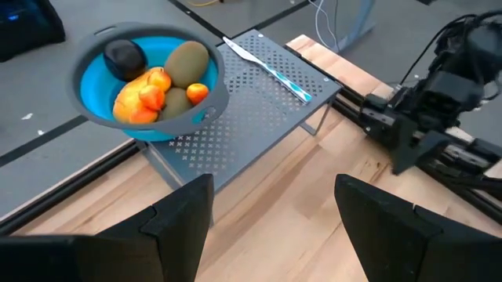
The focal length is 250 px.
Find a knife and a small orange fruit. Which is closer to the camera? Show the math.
Knife: at (295, 89), depth ≈ 43.9 cm
Small orange fruit: at (198, 90), depth ≈ 34.3 cm
Comparison: 34.3 < 43.9
Answer: small orange fruit
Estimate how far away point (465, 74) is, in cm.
33.9
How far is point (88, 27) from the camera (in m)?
2.08
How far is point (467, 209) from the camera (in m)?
0.51
